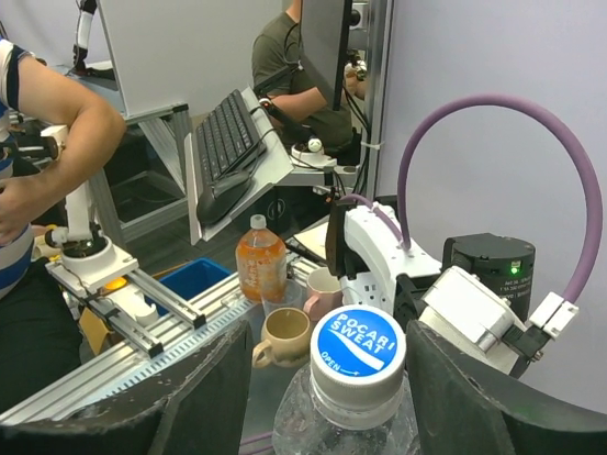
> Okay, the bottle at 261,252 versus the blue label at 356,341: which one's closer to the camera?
blue label
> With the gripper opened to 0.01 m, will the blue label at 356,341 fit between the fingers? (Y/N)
N
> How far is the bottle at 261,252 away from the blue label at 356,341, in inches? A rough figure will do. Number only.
30
